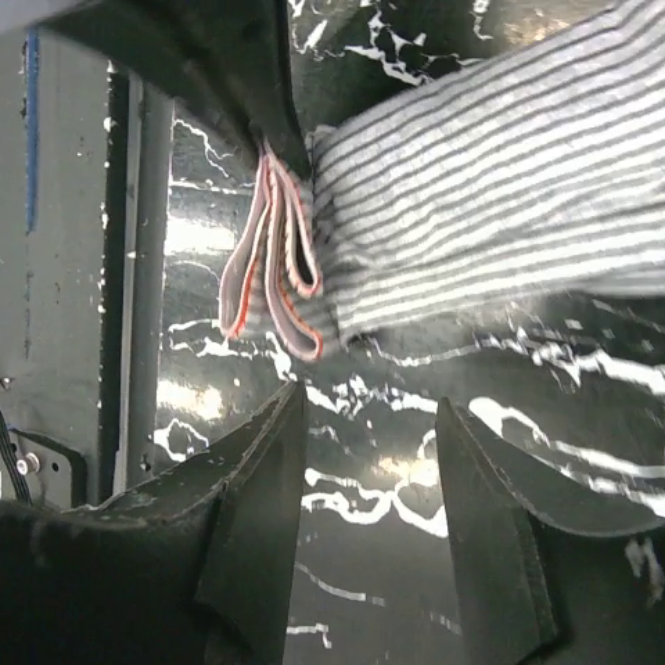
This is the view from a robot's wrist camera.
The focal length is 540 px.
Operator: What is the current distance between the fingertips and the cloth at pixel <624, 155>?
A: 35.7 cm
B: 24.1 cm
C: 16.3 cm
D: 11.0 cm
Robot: D
